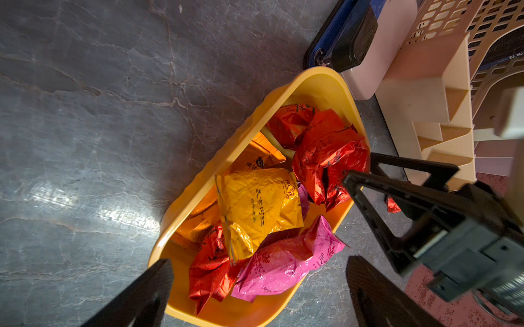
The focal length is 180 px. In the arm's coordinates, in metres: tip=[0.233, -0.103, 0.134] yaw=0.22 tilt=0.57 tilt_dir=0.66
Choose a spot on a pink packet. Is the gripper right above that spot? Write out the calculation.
Pink packet: pixel (279, 265)
Going straight down, the gripper lands at: (234, 230)
Error right in the image ≈ 0.047 m
Error up in the image ≈ -0.056 m
Image right, in the arm's axes = (cos(yaw), sin(yaw)) = (cos(0.22), sin(0.22)) = (0.976, 0.218)
Image up, in the arm's axes = (-sin(yaw), cos(yaw)) = (-0.218, 0.976)
Move = error right × image right + error up × image up = 0.047 × (0.976, 0.218) + (-0.056) × (-0.218, 0.976) = (0.058, -0.044) m
Target = tip + move = (0.233, -0.103) + (0.058, -0.044) = (0.291, -0.147) m
Length of the move = √(0.058² + (-0.044)²) = 0.073 m
Lined up (within 0.02 m)? 0.073 ≥ 0.02, so no
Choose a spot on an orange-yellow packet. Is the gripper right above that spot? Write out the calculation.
Orange-yellow packet: pixel (259, 200)
Going straight down, the gripper lands at: (234, 230)
Error right in the image ≈ 0.025 m
Error up in the image ≈ 0.011 m
Image right, in the arm's axes = (cos(yaw), sin(yaw)) = (cos(0.22), sin(0.22)) = (0.976, 0.218)
Image up, in the arm's axes = (-sin(yaw), cos(yaw)) = (-0.218, 0.976)
Move = error right × image right + error up × image up = 0.025 × (0.976, 0.218) + 0.011 × (-0.218, 0.976) = (0.022, 0.016) m
Target = tip + move = (0.233, -0.103) + (0.022, 0.016) = (0.255, -0.087) m
Length of the move = √(0.022² + 0.016²) = 0.027 m
Lined up (within 0.02 m)? 0.027 ≥ 0.02, so no
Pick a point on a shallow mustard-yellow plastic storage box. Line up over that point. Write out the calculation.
Shallow mustard-yellow plastic storage box: pixel (319, 89)
Going straight down, the gripper lands at: (234, 230)
Error right in the image ≈ 0.117 m
Error up in the image ≈ 0.095 m
Image right, in the arm's axes = (cos(yaw), sin(yaw)) = (cos(0.22), sin(0.22)) = (0.976, 0.218)
Image up, in the arm's axes = (-sin(yaw), cos(yaw)) = (-0.218, 0.976)
Move = error right × image right + error up × image up = 0.117 × (0.976, 0.218) + 0.095 × (-0.218, 0.976) = (0.093, 0.118) m
Target = tip + move = (0.233, -0.103) + (0.093, 0.118) = (0.326, 0.015) m
Length of the move = √(0.093² + 0.118²) = 0.150 m
Lined up already (within 0.02 m)? 0.150 ≥ 0.02, so no
